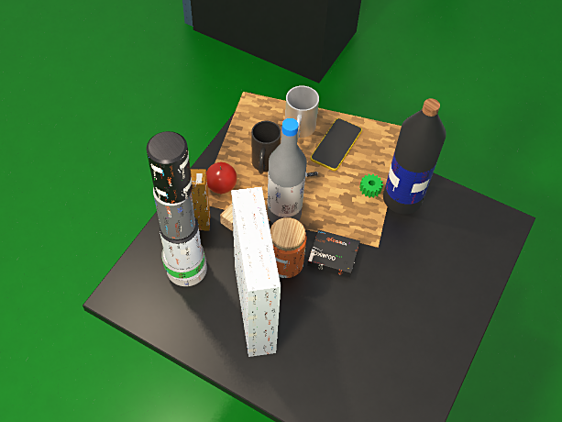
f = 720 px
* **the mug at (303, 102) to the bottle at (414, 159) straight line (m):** 0.4
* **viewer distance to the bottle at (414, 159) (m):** 1.4
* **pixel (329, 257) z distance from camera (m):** 1.5
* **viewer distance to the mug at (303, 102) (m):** 1.7
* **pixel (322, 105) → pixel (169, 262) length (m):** 1.6
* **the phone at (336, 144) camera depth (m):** 1.7
